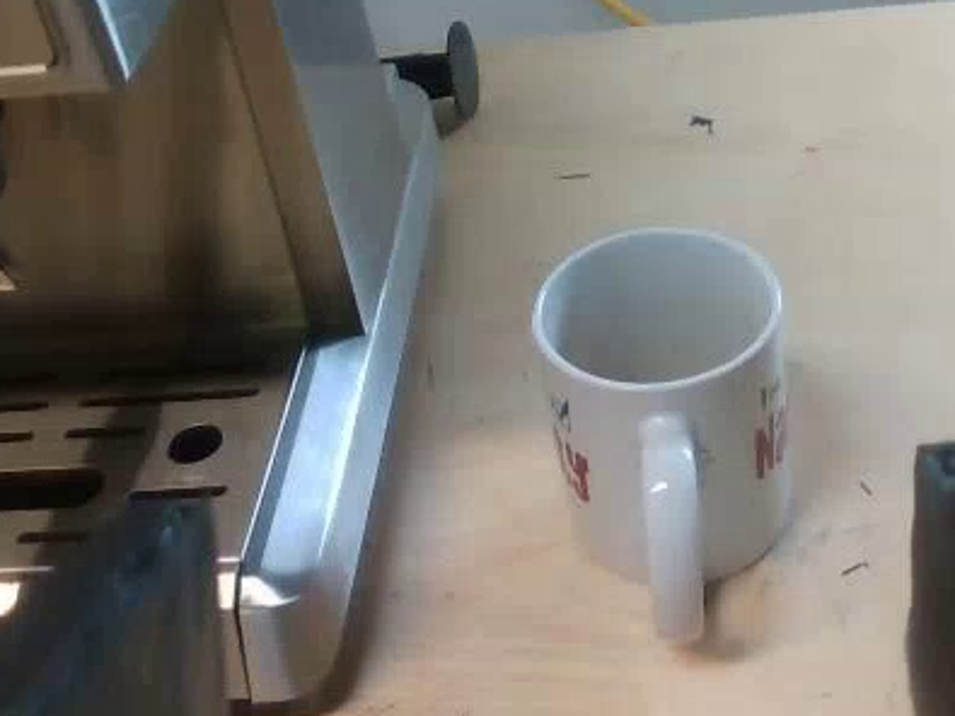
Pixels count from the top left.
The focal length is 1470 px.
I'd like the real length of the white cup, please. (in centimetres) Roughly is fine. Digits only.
14

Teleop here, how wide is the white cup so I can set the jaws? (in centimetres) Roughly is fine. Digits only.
7

